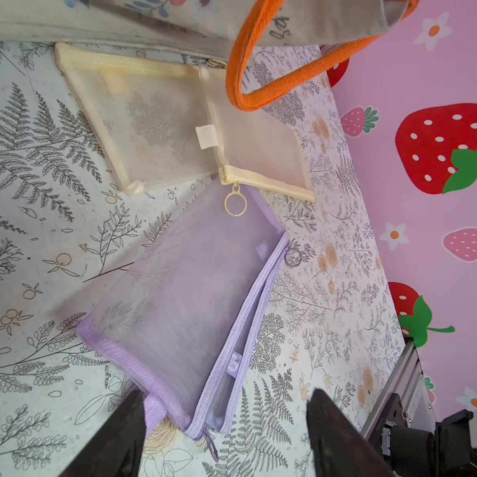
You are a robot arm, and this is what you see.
Left or right: which lateral move takes the gripper toward the floral-printed table cover located at (x=2, y=231)?
Options: left | right
left
in the frame, does the lilac pouch sit left or right of the floral-printed table cover located at (x=2, y=231)?
Options: left | right
right
Looking at this image, if the gripper moves 2.2 inches forward, will the fingertips stop short of the floral-printed table cover located at (x=2, y=231)?
Options: Yes | No
Yes
If the gripper moves 7 inches forward, will its fingertips undershoot the lilac pouch?
Options: Yes | No
No
